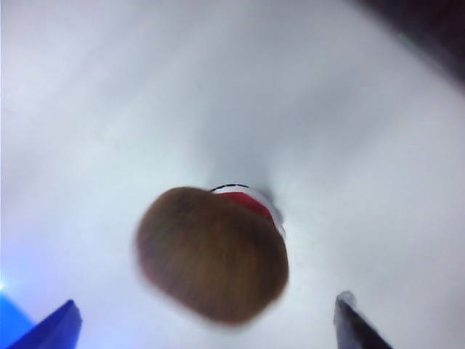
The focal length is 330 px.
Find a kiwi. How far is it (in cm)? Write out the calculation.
Position in the image: (211, 254)
Opposite edges: (143, 217), (281, 292)
Apparent size = √((281 - 143)² + (292 - 217)²) = 157 px
True size ≈ 6.8 cm
Depth = focal length × true size / apparent size = 330 × 6.8 / 157 = 14.3 cm
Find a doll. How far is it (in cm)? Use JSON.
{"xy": [251, 200], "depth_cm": 19.5}
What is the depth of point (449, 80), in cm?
21.0
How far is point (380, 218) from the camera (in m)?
0.229
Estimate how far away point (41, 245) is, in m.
0.253
